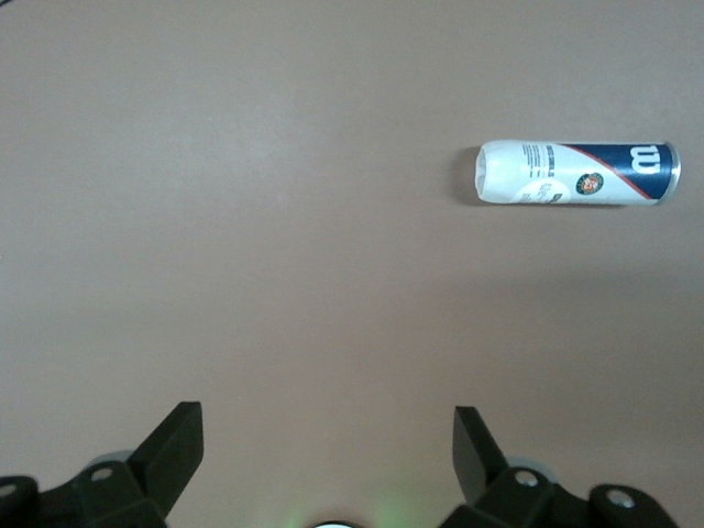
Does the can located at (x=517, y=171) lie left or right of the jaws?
right
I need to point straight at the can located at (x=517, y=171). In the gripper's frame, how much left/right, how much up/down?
0.195 metres to the right, then 0.145 metres up
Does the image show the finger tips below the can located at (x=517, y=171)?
yes
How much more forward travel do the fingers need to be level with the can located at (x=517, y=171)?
roughly 0.337 metres
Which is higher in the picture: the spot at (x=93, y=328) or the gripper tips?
the spot at (x=93, y=328)
